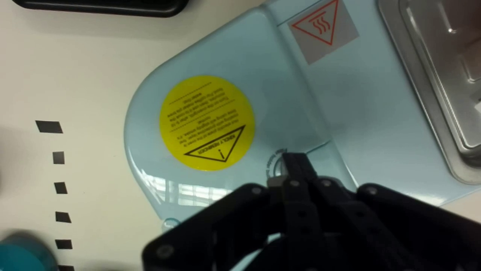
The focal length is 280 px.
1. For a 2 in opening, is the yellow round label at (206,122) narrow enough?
no
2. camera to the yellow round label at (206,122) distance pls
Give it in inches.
7.1 in
